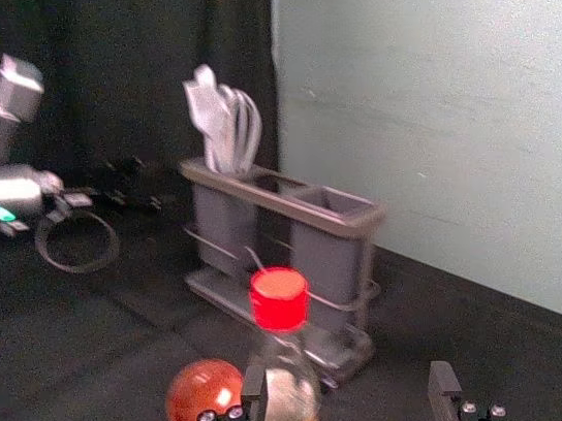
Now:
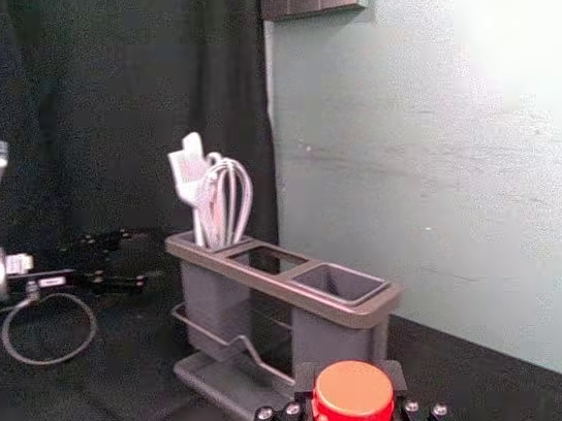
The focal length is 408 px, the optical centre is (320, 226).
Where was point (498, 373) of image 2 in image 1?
[470, 295]
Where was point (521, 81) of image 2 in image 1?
[520, 31]
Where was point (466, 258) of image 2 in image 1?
[455, 204]
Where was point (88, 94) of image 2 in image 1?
[97, 28]
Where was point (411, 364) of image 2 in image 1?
[395, 286]
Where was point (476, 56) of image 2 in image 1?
[479, 4]
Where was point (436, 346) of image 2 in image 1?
[418, 273]
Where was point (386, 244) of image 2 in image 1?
[382, 188]
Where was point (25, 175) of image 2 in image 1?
[39, 107]
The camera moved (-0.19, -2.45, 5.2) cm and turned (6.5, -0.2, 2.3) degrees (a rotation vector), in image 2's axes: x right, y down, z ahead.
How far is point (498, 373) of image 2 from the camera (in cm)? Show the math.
Same point in image 1: (470, 295)
Lens distortion: small
Corrected for the turn = (470, 295) rotated by (-6.5, 0.2, -2.3) degrees = (479, 338)
Parallax in y = 338 - 373 = -35 px
Pixels from centre = 338 - 226 = 112 px
Depth = (focal length × move down - pixels from centre × move ahead) / parallax = (408 × (-2.45) - 112 × 5.2) / (-35) = (-999.6 - 582.4) / (-35) = -1582 / (-35) = 45.2 cm
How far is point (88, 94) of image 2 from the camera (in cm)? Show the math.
Same point in image 1: (97, 28)
Lens distortion: small
Corrected for the turn = (97, 28) rotated by (-6.5, 0.2, -2.3) degrees = (102, 91)
Parallax in x = 102 - 88 = 14 px
Pixels from centre = 102 - 320 = -218 px
Depth = (focal length × move right - pixels from centre × move ahead) / parallax = (408 × (-0.19) - (-218) × 5.2) / 14 = (-77.52 - (-1133.6)) / 14 = 1056.08 / 14 = 75.4 cm
